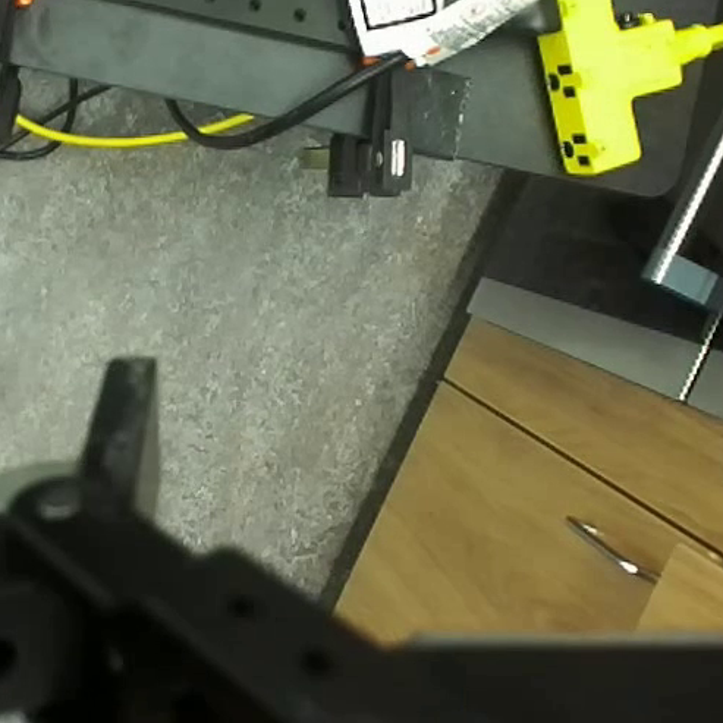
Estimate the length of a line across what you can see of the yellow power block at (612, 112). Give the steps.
Actual span ≈ 9.5 cm
Edge pixels: (591, 173), (649, 14)
Span in pixels = √((649 − 591)² + (173 − 14)²) = 169 px
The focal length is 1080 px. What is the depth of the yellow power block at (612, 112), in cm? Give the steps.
Depth = focal length × actual span ÷ span in pixels = 1080 × 9.5 ÷ 169 = 60.7 cm
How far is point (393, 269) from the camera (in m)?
1.40
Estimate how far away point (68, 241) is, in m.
1.36
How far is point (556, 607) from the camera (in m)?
0.87
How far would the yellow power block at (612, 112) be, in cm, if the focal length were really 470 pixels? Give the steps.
Depth = focal length × actual span ÷ span in pixels = 470 × 9.5 ÷ 169 = 26.4 cm
